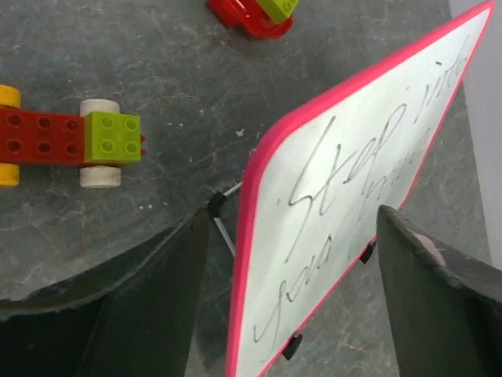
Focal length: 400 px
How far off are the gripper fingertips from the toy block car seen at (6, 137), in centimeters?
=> 19.5
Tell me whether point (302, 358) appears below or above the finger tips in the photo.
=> below
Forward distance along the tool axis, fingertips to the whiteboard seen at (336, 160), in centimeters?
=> 6.4
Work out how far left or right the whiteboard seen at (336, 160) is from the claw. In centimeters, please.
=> right: 2.5
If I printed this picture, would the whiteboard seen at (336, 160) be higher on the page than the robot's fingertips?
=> yes
